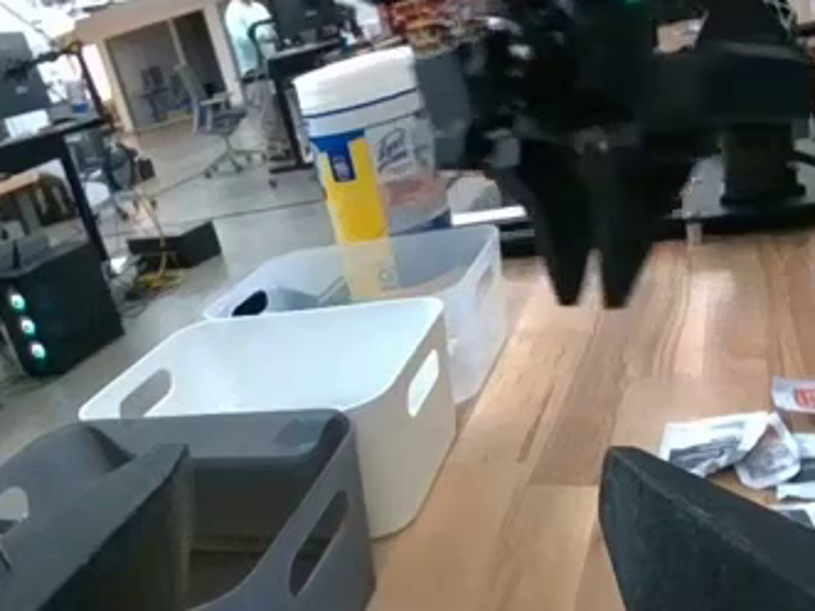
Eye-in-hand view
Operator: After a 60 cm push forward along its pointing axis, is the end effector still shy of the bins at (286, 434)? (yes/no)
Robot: no
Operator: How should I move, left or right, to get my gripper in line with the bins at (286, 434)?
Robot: left
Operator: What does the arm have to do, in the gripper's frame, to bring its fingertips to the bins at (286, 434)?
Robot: 3.8 cm to the left, 11.7 cm down and 25.8 cm forward
